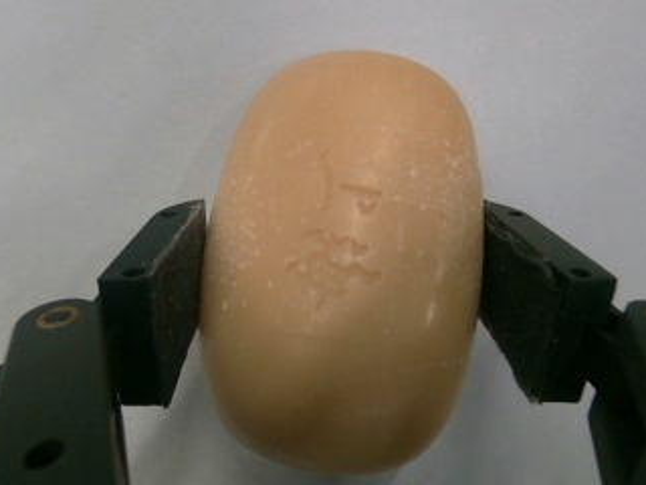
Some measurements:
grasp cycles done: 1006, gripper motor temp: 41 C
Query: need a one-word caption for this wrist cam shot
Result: Grasped
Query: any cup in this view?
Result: No, no cup in view.
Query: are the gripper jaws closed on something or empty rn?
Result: The jaws are closed around a smooth, rounded, peach-coloured object.
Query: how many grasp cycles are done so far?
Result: 1006 grasp cycles are done so far.
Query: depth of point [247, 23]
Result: 4.9 inches
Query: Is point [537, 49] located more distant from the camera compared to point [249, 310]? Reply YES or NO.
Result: YES
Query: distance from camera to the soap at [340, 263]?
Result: 3.1 inches
